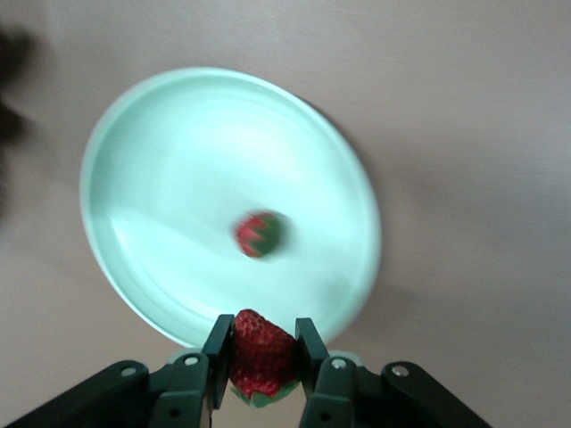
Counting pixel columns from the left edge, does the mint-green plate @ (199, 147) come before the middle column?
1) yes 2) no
1
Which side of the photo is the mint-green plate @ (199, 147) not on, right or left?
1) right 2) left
1
